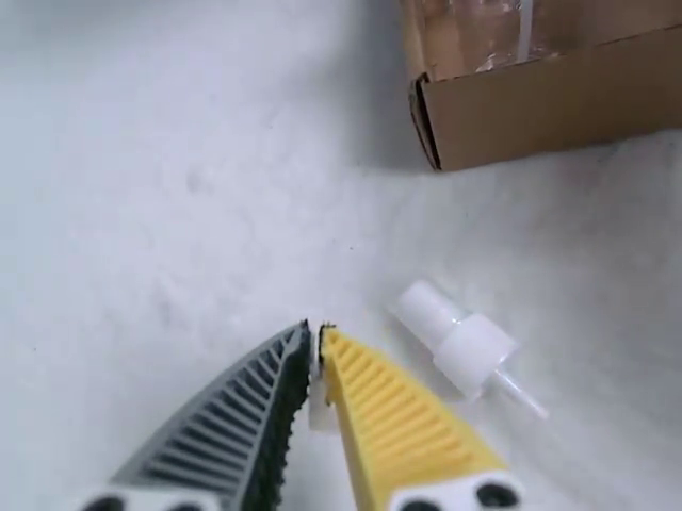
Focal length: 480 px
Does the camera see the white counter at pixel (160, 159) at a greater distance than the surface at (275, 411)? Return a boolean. True
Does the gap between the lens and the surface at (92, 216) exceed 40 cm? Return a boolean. False
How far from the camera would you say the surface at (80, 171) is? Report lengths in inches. 10.6 in
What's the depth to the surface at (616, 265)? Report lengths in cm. 15.7 cm
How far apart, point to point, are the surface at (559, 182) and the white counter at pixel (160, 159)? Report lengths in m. 0.191 m
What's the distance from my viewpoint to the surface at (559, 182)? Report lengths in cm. 17.4 cm
